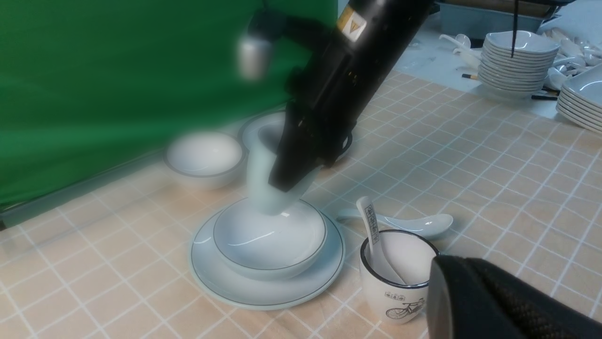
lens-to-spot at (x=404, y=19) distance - 300 millimeters
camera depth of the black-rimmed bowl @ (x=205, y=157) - 628 millimeters
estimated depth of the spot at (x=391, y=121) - 802 millimeters
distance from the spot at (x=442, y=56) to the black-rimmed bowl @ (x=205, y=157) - 758 millimeters
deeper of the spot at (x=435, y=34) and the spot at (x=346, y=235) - The spot at (x=435, y=34)
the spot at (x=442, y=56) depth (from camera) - 1113 millimeters
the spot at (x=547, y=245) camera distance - 532 millimeters
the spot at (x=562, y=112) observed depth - 796 millimeters
